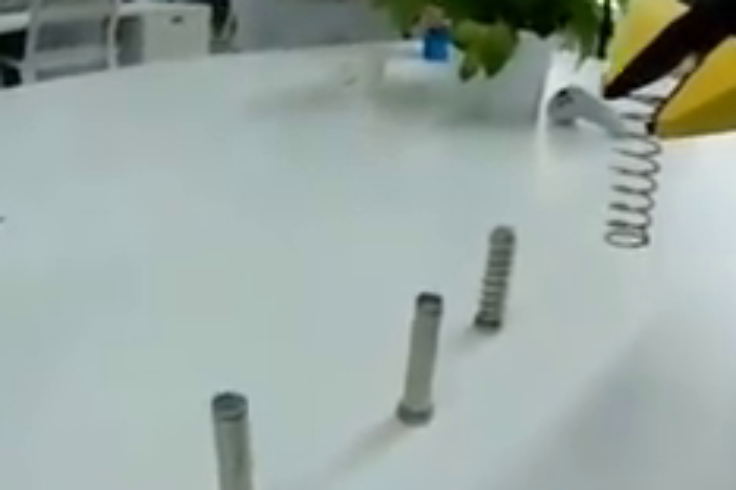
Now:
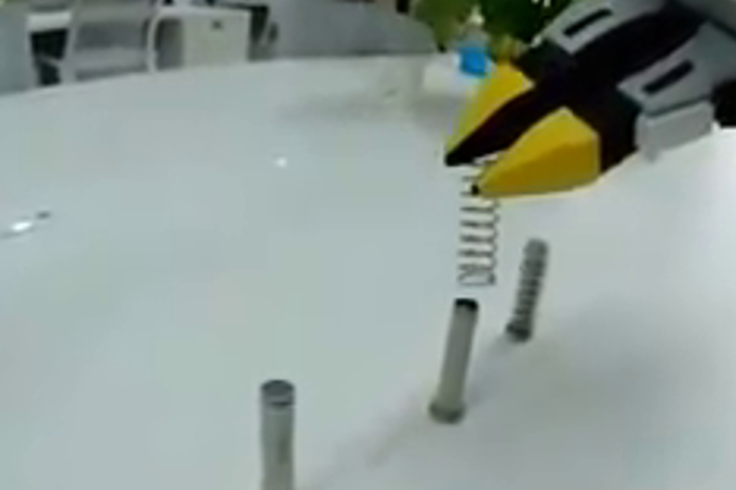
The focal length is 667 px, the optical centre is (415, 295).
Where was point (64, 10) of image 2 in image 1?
[23, 11]
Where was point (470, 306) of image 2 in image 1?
[434, 300]
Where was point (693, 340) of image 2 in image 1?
[668, 328]
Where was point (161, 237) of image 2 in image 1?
[120, 240]
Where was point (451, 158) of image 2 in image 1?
moved
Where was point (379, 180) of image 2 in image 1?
[341, 173]
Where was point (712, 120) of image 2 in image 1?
moved
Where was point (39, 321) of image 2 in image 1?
out of view
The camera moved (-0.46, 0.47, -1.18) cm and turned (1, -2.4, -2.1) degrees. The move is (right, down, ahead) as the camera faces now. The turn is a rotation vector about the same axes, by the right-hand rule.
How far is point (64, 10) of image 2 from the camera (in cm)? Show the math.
Same point in image 1: (23, 11)
Lens distortion: too large to triangulate
Depth by eye ≈ 251.2 cm
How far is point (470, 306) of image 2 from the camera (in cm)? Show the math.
Same point in image 1: (434, 300)
Lens distortion: small
Corrected for the turn = (434, 300) rotated by (-1, 2.4, 2.1) degrees = (462, 313)
Shift in x = 462 − 470 = -8 px, too small to triangulate
Depth by eye ≈ 28.3 cm
